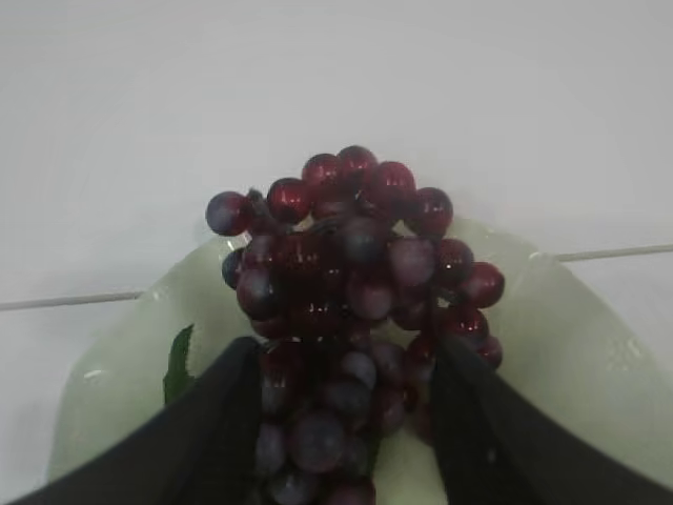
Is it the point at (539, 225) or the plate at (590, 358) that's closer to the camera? Looking at the point at (539, 225) and the plate at (590, 358), the camera sits closer to the plate at (590, 358).
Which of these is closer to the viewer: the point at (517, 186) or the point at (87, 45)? In the depth comparison of the point at (517, 186) and the point at (87, 45), the closer one is the point at (517, 186).
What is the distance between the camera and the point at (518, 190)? Along the camera's viewing axis, the point at (518, 190) is 0.311m out.
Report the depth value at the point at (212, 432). The range from the camera to the point at (212, 432) is 0.080m.
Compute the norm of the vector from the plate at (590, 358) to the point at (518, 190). The distance from the plate at (590, 358) to the point at (518, 190) is 0.130m.
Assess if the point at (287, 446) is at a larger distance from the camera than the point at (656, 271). No.
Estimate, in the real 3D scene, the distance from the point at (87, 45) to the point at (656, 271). Measured in 3D, the distance from the point at (87, 45) to the point at (656, 271) is 0.417m.
